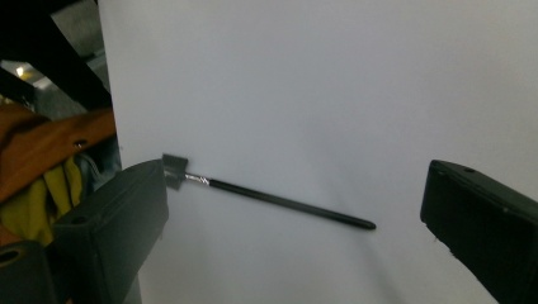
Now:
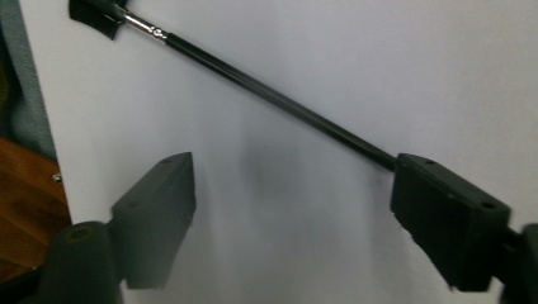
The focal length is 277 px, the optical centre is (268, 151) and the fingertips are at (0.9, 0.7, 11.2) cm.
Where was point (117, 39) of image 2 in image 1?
[180, 190]
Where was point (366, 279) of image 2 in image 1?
out of view
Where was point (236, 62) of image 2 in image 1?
[260, 189]
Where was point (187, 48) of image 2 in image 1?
[222, 185]
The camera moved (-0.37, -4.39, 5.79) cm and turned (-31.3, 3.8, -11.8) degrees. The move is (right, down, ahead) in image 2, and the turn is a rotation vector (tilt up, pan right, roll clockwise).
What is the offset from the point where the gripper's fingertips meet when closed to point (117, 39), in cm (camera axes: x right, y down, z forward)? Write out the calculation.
In image 1: (180, 190)
Lens distortion: small
With the camera's turn undone = (180, 190) rotated by (31.3, -3.8, 11.8) degrees = (159, 7)
Disparity in x = 159 - 117 = 42 px
Pixels from centre = 159 - 268 = -109 px
Depth = (focal length * move right - pixels from centre * move ahead) / disparity = (277 * (-0.37) - (-109) * 5.79) / 42 = (-102.49 - (-631.11)) / 42 = 528.62 / 42 = 12.6 cm
Right of the camera = (x - centre x) * depth / focal length = (117 - 268) * 12.6 / 277 = -6.9 cm
Down from the camera = (y - centre y) * depth / focal length = (39 - 151) * 12.6 / 277 = -5.1 cm
From the fingertips = (right, down, depth) - fingertips = (-6.9, -5.1, 12.6) - (0.9, 0.7, 11.2) = (-7.8, -5.8, 1.4) cm
Between the fingers? no
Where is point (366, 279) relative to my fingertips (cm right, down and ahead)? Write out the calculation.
In image 1: out of view, so can't triangulate
Estimated depth ≈ 12.4 cm
Right of the camera = (x - centre x) * depth / focal length = (366 - 268) * 12.4 / 277 = 4.4 cm
Down from the camera = (y - centre y) * depth / focal length = (279 - 151) * 12.4 / 277 = 5.7 cm
From the fingertips = (right, down, depth) - fingertips = (4.4, 5.7, 12.4) - (0.9, 0.7, 11.2) = (3.5, 5.0, 1.2) cm
Between the fingers? no
